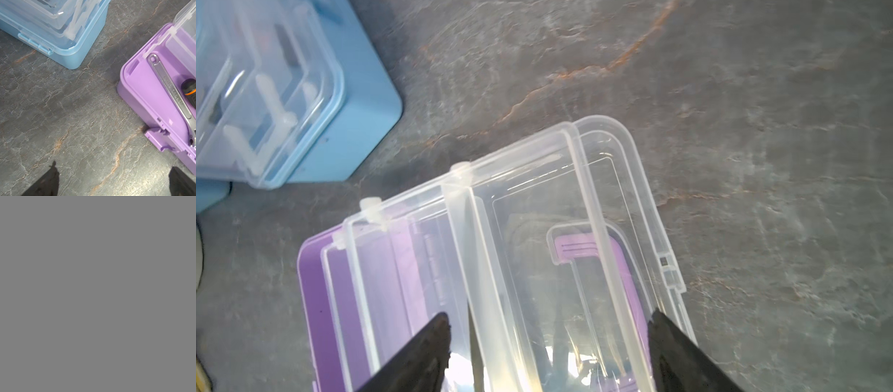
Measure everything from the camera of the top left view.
Operator: How much farther forward along the tool axis is the open purple toolbox at [149, 86] than the fingertips? Answer in a sentence.
Robot: To be level with the open purple toolbox at [149, 86], the gripper must still advance 19.7 centimetres.
Operator: How far forward of the tool tip is the adjustable wrench at [176, 99], along the tool axis? Answer in a sentence.
Robot: The gripper's remaining advance to be level with the adjustable wrench at [176, 99] is 18.3 centimetres.
Operator: Is the target, the adjustable wrench at [176, 99], left or right of where the fingers are? Answer in a sentence.
Robot: For alignment with the adjustable wrench at [176, 99], the direction of travel is right.
